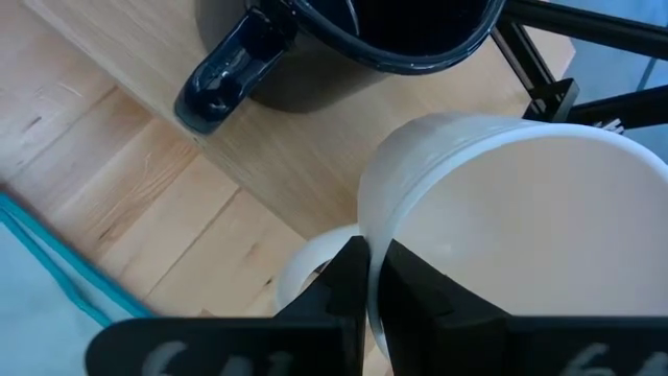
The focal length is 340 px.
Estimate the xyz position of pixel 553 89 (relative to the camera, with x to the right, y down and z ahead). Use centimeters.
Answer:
(16.0, -7.6, 24.8)

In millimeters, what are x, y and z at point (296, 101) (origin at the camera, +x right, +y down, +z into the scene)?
(-18, -39, 147)

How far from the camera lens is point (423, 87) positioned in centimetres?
21.1

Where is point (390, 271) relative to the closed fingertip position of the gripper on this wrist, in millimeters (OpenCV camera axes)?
(3, 0, -28)

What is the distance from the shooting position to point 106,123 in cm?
25.6

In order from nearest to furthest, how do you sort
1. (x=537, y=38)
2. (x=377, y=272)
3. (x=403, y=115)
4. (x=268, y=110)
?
(x=377, y=272) → (x=268, y=110) → (x=403, y=115) → (x=537, y=38)

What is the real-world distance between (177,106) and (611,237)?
0.504 ft

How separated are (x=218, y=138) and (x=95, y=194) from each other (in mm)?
163

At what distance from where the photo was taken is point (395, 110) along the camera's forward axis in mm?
201

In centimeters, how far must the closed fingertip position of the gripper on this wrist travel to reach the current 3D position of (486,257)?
6.1

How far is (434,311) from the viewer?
0.060 meters

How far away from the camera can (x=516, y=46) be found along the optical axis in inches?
18.04

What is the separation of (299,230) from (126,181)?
17.1 centimetres

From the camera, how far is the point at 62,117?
24.3 cm

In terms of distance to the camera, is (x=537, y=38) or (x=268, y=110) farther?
(x=537, y=38)

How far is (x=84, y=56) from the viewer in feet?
0.441

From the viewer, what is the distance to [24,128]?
23.3 cm

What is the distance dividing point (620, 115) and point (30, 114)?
589 mm

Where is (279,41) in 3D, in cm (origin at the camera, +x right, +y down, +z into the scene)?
(-1.7, -4.3, 9.6)

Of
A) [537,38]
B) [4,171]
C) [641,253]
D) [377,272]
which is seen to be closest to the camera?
[377,272]

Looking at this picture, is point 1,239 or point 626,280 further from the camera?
point 1,239

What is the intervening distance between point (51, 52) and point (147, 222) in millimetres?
139

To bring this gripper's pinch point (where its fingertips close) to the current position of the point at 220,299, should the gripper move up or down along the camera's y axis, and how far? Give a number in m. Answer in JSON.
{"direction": "down", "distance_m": 0.075}

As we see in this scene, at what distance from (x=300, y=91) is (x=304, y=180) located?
54 millimetres

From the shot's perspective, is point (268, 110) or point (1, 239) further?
point (1, 239)

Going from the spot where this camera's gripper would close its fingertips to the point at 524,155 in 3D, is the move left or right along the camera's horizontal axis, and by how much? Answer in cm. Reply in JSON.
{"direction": "right", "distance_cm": 5.5}

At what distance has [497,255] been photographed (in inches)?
5.48
